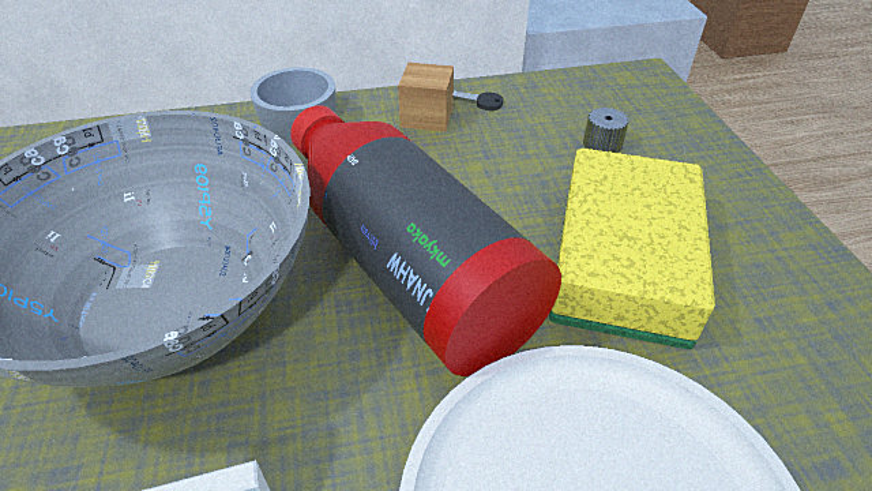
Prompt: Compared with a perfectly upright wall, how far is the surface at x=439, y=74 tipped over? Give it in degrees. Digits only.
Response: 90

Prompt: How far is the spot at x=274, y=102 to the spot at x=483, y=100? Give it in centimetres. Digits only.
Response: 14

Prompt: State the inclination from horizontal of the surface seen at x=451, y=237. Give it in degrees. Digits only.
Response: 15

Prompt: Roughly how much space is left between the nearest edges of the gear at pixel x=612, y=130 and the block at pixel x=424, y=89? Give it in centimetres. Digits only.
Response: 9

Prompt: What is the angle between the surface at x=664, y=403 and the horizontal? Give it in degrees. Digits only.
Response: 28

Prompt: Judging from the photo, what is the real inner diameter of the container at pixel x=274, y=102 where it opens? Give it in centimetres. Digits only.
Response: 5

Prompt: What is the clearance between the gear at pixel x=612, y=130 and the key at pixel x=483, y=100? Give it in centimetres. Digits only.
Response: 6

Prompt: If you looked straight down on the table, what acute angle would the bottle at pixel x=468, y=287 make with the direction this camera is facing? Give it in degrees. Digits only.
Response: 35

